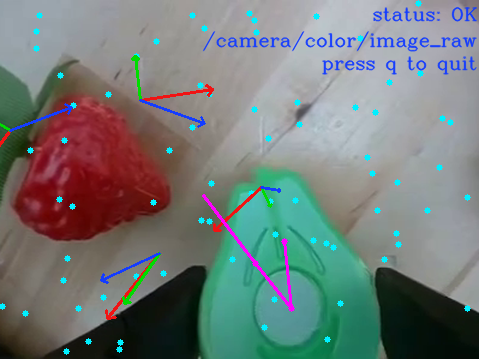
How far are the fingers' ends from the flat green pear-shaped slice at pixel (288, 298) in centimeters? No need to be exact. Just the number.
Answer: 2
